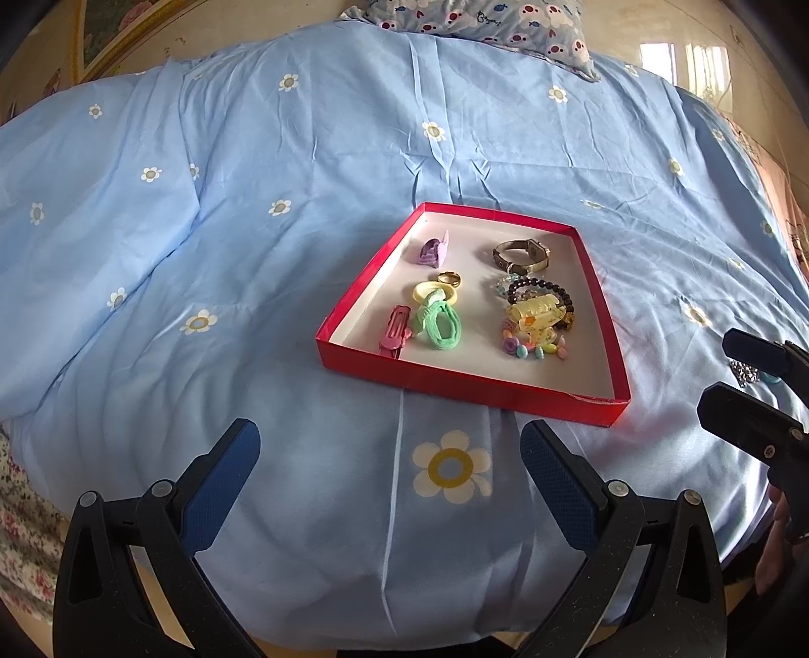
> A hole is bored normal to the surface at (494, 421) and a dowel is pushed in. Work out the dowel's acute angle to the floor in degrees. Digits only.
90
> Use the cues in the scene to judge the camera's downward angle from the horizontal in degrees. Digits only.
43
